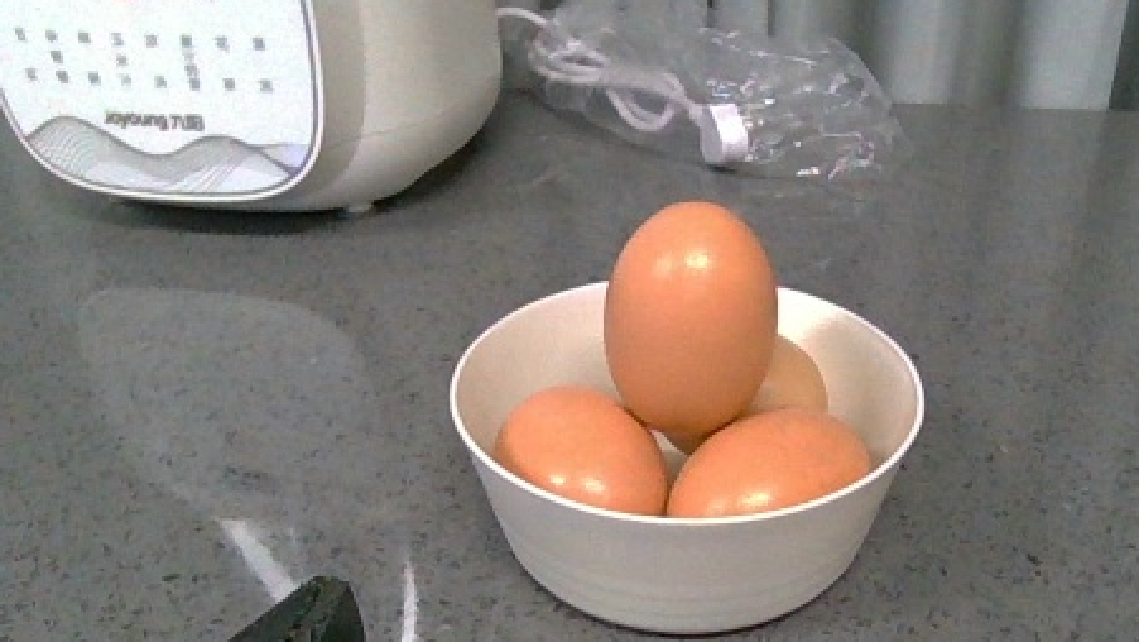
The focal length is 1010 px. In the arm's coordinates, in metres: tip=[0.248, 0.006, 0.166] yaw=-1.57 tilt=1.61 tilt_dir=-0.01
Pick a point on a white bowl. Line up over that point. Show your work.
White bowl: pixel (683, 547)
Where the gripper would land: below the picture
Offset right in the picture: about -0.006 m
Offset up in the picture: about 0.093 m
Picture right, in the arm's axes = (cos(yaw), sin(yaw)) = (cos(-1.57), sin(-1.57)) = (0.001, -1.000)
Picture up, in the arm's axes = (-sin(yaw), cos(yaw)) = (1.000, 0.001)
Move = offset right * picture right + offset up * picture up = -0.006 * (0.001, -1.000) + 0.093 * (1.000, 0.001) = (0.093, 0.006) m
Goal = tip + move = (0.248, 0.006) + (0.093, 0.006) = (0.341, 0.012) m
Distance to move = sqrt(0.093^2 + 0.006^2) = 0.093 m
Lined up before the move (within 0.02 m)? 0.093 >= 0.02, so no
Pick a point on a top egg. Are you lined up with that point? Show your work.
Top egg: pixel (688, 322)
Where the gripper would land: below the picture
Offset right in the picture: about -0.004 m
Offset up in the picture: about 0.134 m
Picture right, in the arm's axes = (cos(yaw), sin(yaw)) = (cos(-1.57), sin(-1.57)) = (0.001, -1.000)
Picture up, in the arm's axes = (-sin(yaw), cos(yaw)) = (1.000, 0.001)
Move = offset right * picture right + offset up * picture up = -0.004 * (0.001, -1.000) + 0.134 * (1.000, 0.001) = (0.134, 0.004) m
Goal = tip + move = (0.248, 0.006) + (0.134, 0.004) = (0.382, 0.010) m
Distance to move = sqrt(0.134^2 + 0.004^2) = 0.134 m
Lined up (within 0.02 m)? 0.134 >= 0.02, so no
